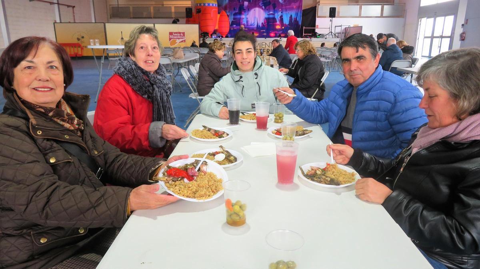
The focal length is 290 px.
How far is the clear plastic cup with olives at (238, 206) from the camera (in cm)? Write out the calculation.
Edge pixels: (236, 179), (236, 227)
True span ≈ 15.6 cm
Apparent span = 227 - 179 = 48 px
Distance = focal length * true span / apparent span = 290 * 15.6 / 48 = 94.2 cm
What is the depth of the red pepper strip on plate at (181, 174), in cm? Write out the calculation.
Edge pixels: (165, 171), (194, 178)
True span ≈ 12.3 cm
Apparent span = sqrt((194 - 165)^2 + (178 - 171)^2) = 30 px
Distance = focal length * true span / apparent span = 290 * 12.3 / 30 = 118.9 cm
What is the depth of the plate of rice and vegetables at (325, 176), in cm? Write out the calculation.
Edge pixels: (300, 172), (359, 178)
True span ≈ 26.3 cm
Apparent span = sqrt((359 - 300)^2 + (178 - 172)^2) = 59 px
Distance = focal length * true span / apparent span = 290 * 26.3 / 59 = 129.3 cm
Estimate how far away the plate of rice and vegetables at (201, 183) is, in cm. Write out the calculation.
Edge pixels: (158, 177), (227, 177)
True span ≈ 28.7 cm
Apparent span = 227 - 158 = 69 px
Distance = focal length * true span / apparent span = 290 * 28.7 / 69 = 120.6 cm
